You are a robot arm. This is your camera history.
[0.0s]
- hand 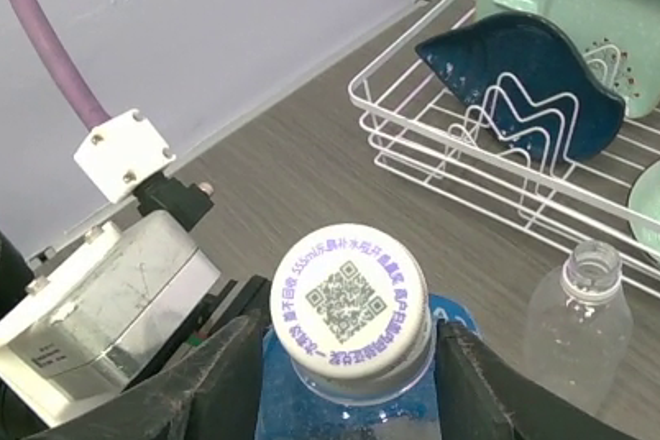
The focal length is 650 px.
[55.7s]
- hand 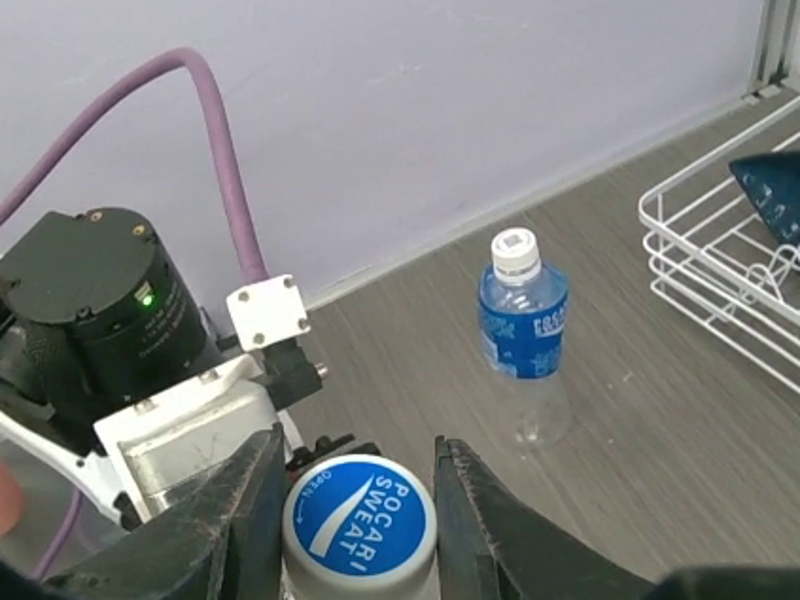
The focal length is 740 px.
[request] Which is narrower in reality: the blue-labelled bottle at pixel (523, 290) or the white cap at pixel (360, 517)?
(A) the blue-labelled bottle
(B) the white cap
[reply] B
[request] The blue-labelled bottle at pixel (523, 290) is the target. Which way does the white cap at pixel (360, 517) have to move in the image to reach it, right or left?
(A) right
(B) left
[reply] A
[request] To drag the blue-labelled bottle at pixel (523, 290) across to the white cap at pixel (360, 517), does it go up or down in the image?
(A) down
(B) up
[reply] A
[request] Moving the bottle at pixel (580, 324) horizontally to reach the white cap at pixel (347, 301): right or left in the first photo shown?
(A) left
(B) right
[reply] A
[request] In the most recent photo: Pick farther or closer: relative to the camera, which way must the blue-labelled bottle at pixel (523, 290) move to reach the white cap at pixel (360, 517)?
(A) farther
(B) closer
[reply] B
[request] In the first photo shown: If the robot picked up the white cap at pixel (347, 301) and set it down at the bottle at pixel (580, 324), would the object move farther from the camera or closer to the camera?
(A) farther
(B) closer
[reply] A
